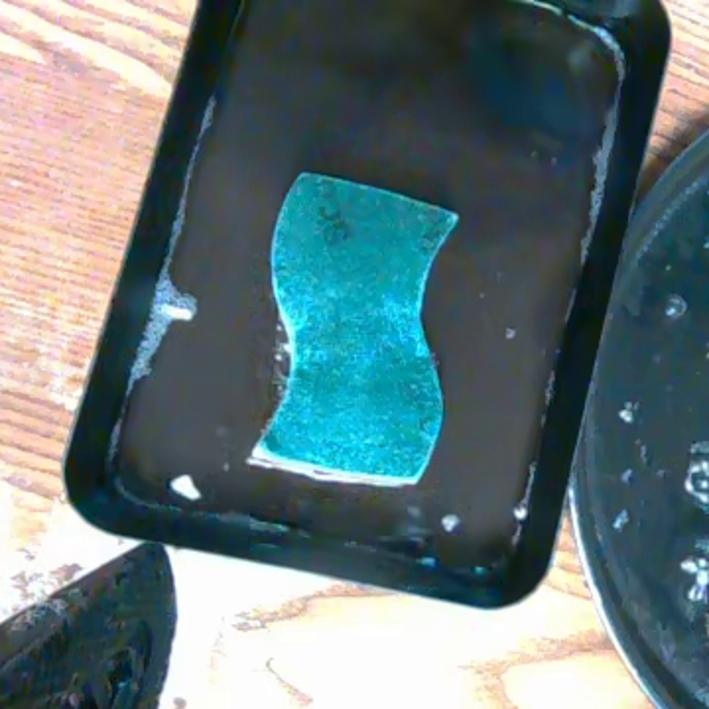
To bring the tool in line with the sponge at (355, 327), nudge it left.
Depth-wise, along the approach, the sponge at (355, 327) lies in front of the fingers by 18.3 cm.
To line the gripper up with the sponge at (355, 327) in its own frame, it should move 3.9 cm left and 3.8 cm down.
